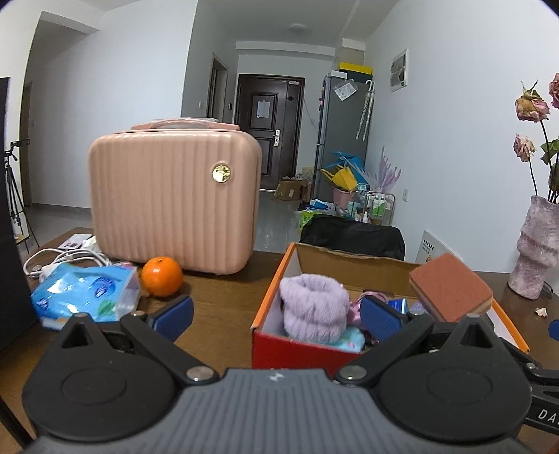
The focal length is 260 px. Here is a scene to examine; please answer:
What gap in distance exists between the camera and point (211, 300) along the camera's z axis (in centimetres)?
37.2

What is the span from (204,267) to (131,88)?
2800 mm

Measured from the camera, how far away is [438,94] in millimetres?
1201

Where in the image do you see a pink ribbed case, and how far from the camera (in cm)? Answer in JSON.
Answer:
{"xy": [171, 203], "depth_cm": 37.8}

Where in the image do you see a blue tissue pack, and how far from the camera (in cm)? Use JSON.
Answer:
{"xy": [84, 295], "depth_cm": 24.7}

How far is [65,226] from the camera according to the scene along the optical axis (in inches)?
92.56

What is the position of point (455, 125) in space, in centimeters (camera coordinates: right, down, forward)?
(94.8, -57.7, 106.7)

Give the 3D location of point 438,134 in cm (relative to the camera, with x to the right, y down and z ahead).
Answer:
(95.4, -58.7, 125.3)

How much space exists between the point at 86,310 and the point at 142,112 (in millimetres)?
2738

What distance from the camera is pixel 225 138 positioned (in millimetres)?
347

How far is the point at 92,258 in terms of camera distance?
1.377 feet

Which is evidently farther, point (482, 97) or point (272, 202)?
point (272, 202)

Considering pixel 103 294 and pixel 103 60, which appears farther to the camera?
pixel 103 60

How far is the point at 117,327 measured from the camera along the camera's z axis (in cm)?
8.3

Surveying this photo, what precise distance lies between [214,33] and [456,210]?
3.328m

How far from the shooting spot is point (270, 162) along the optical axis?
4.594 meters

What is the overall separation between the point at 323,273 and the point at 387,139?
6.990 feet

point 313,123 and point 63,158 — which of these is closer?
point 63,158

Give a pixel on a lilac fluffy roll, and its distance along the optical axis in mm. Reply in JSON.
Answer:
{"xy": [313, 307], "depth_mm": 244}

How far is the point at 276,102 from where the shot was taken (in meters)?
4.207
